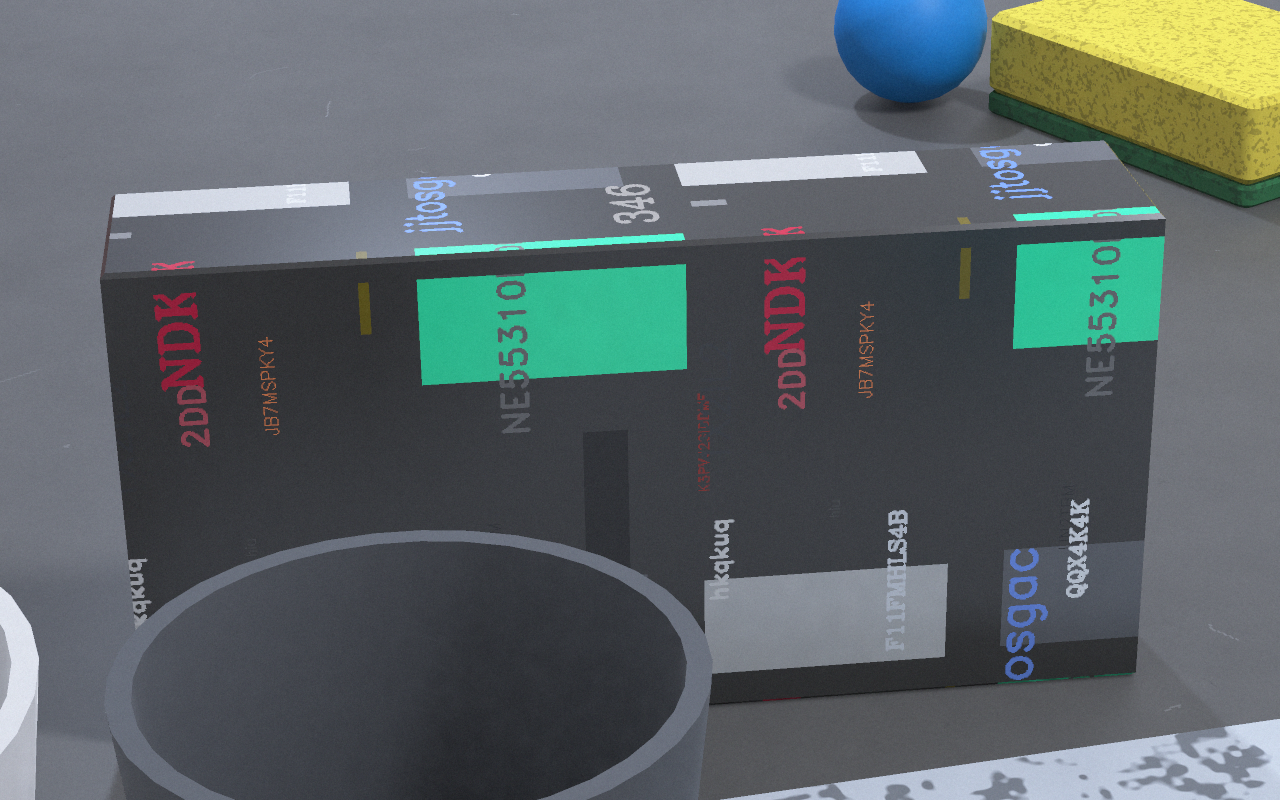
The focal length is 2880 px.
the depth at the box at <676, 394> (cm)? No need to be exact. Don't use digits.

forty-nine centimetres

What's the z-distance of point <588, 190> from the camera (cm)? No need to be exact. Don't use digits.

fifty centimetres

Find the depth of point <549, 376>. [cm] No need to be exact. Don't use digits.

forty-nine centimetres

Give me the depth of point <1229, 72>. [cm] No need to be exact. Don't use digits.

seventy-four centimetres

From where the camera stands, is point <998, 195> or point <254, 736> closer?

point <254, 736>

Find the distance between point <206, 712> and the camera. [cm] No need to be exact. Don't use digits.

thirty-five centimetres

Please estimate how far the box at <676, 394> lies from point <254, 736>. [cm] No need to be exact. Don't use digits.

fifteen centimetres

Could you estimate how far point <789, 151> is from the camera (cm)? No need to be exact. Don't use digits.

seventy-eight centimetres

